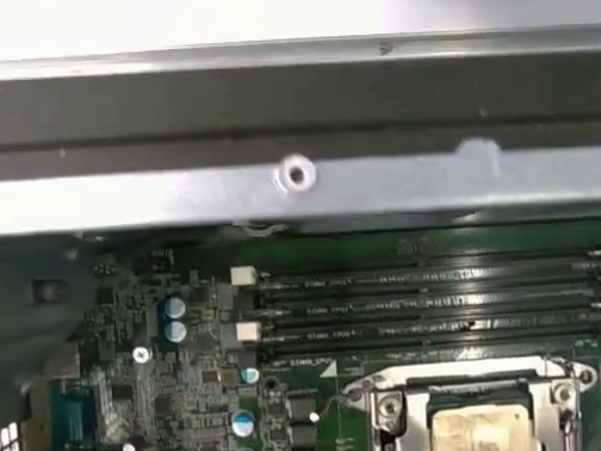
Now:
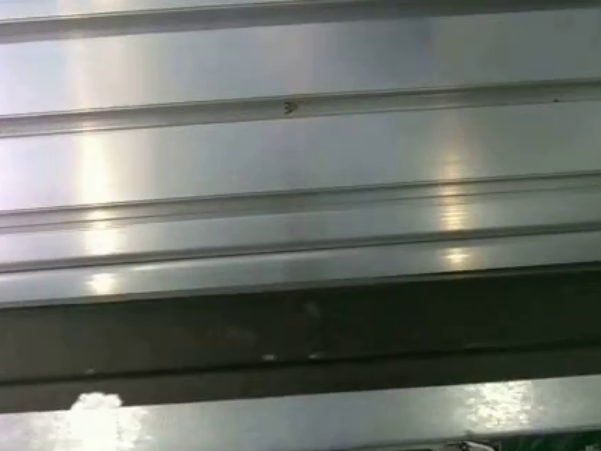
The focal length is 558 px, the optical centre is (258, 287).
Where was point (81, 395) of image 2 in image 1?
[463, 140]
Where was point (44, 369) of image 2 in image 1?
[433, 114]
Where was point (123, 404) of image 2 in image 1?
[501, 148]
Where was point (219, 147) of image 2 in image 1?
hidden
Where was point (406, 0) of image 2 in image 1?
out of view
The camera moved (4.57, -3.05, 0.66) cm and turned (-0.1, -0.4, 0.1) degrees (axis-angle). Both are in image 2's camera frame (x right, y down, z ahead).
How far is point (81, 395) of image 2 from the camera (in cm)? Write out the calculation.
In image 1: (463, 140)
Lens distortion: small
With the camera's turn undone = (463, 140) rotated by (0.1, 0.4, -0.1) degrees = (467, 138)
Disparity in x = 467 − 81 = 386 px
Pixels from centre = 467 − 258 = 209 px
Depth = (focal length × move right − pixels from centre × move ahead) ÷ disparity = (558 × 4.57 − 209 × 0.66) ÷ 386 = (2550.06 − 137.94) ÷ 386 = 2412.12 ÷ 386 = 6.2 cm
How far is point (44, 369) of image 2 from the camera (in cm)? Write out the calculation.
In image 1: (433, 114)
Lens distortion: small
With the camera's turn undone = (433, 114) rotated by (0.1, 0.4, -0.1) degrees = (437, 112)
Disparity in x = 437 − 44 = 393 px
Pixels from centre = 437 − 258 = 179 px
Depth = (focal length × move right − pixels from centre × move ahead) ÷ disparity = (558 × 4.57 − 179 × 0.66) ÷ 393 = (2550.06 − 118.14) ÷ 393 = 2431.92 ÷ 393 = 6.2 cm
